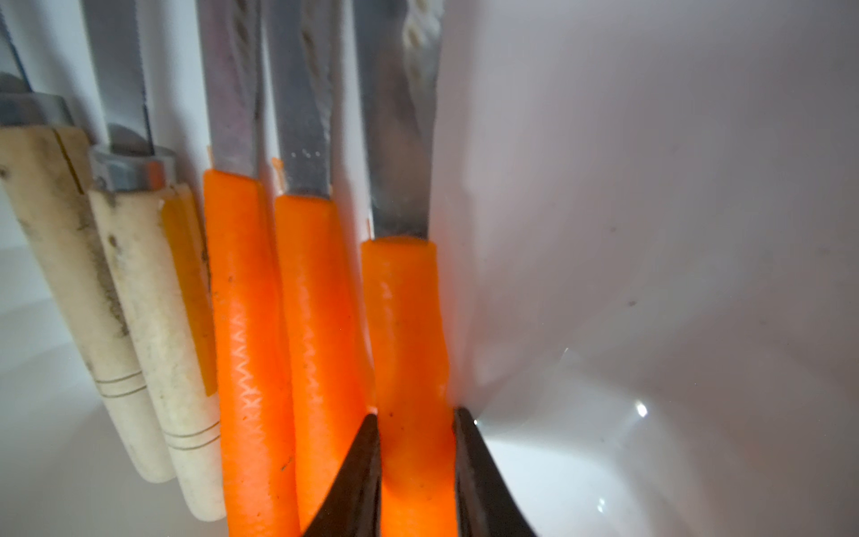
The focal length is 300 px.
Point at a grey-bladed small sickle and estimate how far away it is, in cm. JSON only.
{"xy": [228, 17], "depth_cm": 6.4}
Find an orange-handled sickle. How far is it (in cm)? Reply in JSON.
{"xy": [398, 260], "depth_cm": 7.1}
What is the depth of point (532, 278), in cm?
7.1
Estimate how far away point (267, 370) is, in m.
0.089
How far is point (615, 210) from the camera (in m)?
0.061
